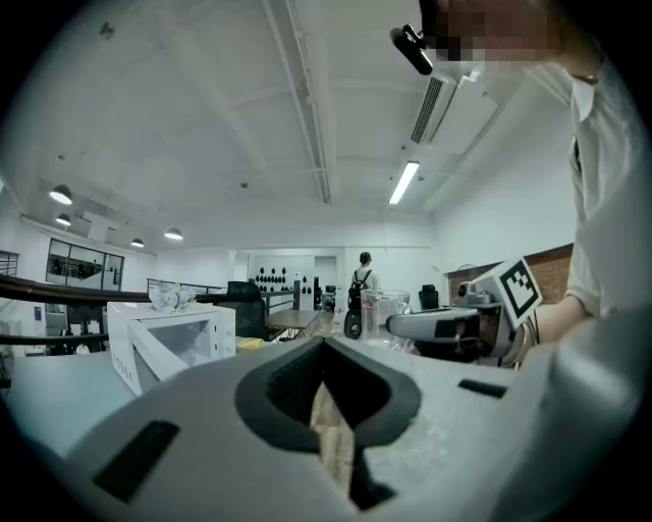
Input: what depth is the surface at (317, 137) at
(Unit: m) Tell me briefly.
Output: The depth is 2.07 m.
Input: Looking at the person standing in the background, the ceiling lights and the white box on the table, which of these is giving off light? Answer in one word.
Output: Lights
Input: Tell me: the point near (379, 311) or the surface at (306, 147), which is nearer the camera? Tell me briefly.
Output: The point near (379, 311), it seems.
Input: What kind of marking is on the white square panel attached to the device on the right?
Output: It has a black-and-white blocky pattern, like a fiducial marker.
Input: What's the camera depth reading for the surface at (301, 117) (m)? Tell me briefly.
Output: Its depth is about 1.71 m.
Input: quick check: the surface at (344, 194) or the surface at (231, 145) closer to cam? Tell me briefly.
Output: Closer: the surface at (231, 145)
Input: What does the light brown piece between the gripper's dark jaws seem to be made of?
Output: Possibly wood or cardboard
